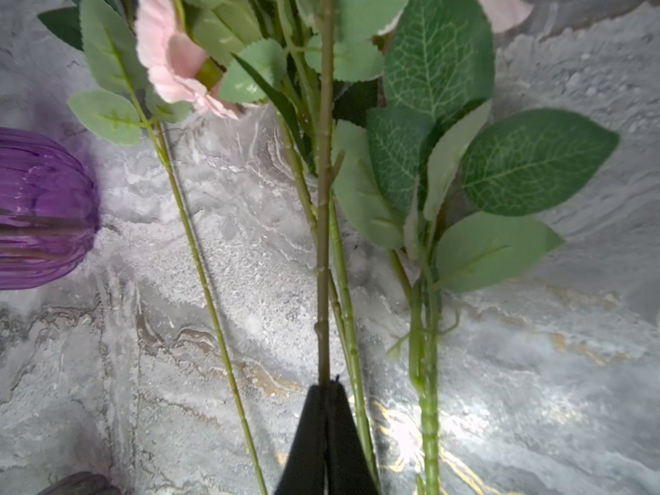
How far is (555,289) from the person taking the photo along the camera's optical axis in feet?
0.40

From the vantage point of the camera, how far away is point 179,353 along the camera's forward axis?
0.20 m

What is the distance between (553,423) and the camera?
0.408 feet

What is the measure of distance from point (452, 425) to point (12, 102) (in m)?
0.42

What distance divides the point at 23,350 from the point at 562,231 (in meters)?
0.42

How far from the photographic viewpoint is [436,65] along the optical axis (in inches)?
3.72

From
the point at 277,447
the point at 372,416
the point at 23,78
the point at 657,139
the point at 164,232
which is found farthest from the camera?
the point at 23,78

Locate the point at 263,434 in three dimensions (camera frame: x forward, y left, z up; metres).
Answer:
(0.176, 0.041, -0.105)

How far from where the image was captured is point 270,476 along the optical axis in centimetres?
17.6

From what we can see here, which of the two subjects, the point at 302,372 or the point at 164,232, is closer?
the point at 302,372

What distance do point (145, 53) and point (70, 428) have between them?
0.29 m

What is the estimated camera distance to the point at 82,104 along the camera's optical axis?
180 mm

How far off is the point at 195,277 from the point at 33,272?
11.5 centimetres

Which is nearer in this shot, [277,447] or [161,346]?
[277,447]

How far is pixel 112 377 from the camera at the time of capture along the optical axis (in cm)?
22.4

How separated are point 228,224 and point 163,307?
0.08 metres

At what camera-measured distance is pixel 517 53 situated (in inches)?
4.84

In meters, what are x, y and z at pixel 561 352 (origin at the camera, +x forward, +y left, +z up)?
(0.122, -0.097, -0.041)

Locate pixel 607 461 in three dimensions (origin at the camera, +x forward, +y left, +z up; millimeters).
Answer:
(119, -113, -81)

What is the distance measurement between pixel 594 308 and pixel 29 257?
1.045 ft

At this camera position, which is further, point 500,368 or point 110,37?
point 110,37

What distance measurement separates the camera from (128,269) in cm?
21.4

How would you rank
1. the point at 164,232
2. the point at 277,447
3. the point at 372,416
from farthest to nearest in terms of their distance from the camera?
the point at 164,232 → the point at 277,447 → the point at 372,416
